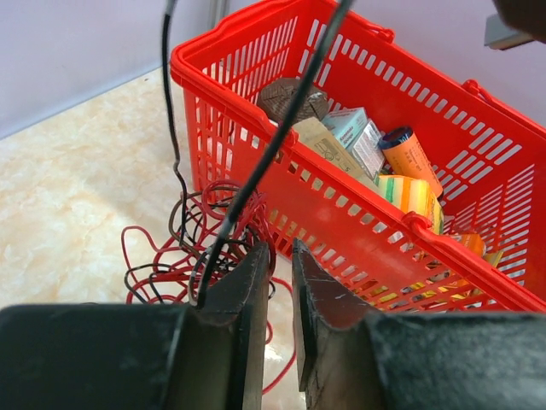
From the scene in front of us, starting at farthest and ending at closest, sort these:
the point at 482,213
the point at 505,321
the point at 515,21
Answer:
the point at 482,213 > the point at 515,21 > the point at 505,321

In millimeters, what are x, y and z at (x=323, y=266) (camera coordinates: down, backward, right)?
(85, -464, 64)

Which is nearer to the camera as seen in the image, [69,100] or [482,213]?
[482,213]

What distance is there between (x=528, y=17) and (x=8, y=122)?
25.25 inches

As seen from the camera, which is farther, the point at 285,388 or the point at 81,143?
the point at 81,143

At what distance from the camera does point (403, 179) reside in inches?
19.27

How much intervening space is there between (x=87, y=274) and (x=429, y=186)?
48.8cm

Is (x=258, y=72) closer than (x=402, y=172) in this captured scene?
Yes

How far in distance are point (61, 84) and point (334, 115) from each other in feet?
1.488

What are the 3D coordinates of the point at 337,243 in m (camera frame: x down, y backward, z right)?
(0.045, -0.403, 0.072)

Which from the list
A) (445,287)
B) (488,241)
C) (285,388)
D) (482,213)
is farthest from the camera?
(482,213)

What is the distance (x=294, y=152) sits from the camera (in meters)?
0.317

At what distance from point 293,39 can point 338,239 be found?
35.3 centimetres

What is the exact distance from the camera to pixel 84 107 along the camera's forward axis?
1.875 feet

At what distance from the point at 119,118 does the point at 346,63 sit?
40.0 cm

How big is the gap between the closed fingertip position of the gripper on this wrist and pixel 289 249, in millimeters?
347

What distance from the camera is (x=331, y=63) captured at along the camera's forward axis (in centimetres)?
55.7

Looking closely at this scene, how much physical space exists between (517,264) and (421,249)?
0.457 feet

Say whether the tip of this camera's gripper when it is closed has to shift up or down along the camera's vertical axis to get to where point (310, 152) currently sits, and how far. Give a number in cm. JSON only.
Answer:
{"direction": "up", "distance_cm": 7.0}

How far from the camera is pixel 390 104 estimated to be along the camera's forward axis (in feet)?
1.794

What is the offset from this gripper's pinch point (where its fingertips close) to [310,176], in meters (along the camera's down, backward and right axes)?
(-0.049, -0.199, 0.033)

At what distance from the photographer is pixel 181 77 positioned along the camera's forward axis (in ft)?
1.092

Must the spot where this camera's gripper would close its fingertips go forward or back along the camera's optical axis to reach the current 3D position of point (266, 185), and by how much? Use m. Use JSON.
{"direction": "forward", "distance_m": 0.254}

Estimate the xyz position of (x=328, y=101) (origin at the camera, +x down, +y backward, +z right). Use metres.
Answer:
(-0.188, -0.599, 0.091)

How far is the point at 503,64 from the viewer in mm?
510

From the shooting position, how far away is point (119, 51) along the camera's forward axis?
595mm

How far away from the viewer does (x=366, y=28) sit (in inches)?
19.63
